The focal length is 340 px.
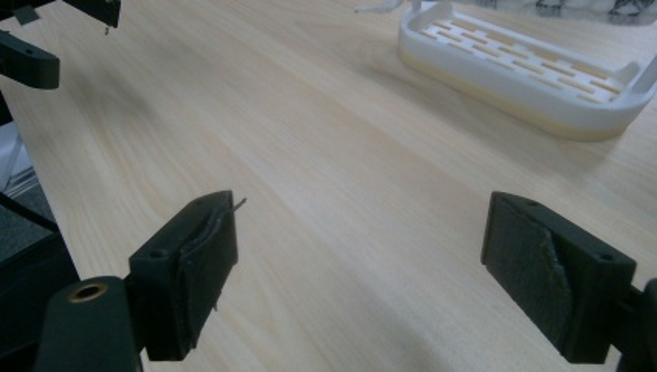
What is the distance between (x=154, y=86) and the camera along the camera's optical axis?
0.915ft

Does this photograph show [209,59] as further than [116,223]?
Yes

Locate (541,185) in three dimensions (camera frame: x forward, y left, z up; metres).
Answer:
(0.186, -0.118, 0.000)

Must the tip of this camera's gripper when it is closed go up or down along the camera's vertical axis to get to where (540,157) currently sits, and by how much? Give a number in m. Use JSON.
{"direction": "up", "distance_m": 0.023}

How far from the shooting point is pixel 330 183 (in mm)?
200

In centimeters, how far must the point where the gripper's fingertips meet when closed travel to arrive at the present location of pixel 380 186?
8.6

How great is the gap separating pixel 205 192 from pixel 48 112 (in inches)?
6.95

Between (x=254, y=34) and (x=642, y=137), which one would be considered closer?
(x=642, y=137)

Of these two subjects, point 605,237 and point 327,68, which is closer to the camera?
point 605,237

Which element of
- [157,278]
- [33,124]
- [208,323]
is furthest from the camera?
[33,124]

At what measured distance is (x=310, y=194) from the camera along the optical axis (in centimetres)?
19.7

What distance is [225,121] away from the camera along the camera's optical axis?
0.243 meters

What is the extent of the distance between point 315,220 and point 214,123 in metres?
0.114

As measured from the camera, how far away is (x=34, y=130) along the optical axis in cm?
25.8

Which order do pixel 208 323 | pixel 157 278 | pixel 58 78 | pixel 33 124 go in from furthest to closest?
pixel 33 124, pixel 58 78, pixel 208 323, pixel 157 278

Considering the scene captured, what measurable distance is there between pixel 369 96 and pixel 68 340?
223mm

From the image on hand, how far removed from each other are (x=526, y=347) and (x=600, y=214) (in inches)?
3.33

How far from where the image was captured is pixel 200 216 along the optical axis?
0.082 metres

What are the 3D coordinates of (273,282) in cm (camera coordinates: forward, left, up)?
(16.7, 2.7, -4.8)

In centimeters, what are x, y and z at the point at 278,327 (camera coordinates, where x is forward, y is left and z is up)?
(15.4, 2.3, -6.5)

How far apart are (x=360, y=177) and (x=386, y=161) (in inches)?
0.78

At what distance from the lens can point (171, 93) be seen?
0.270m

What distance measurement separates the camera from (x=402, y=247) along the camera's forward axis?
6.75 inches

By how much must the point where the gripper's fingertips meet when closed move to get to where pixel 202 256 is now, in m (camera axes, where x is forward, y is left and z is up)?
(-0.038, 0.037, -0.009)

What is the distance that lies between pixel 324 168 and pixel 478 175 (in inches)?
3.53

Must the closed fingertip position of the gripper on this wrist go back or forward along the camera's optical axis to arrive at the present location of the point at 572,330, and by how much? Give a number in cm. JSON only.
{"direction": "back", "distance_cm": 4.3}

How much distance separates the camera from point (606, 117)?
0.184 metres
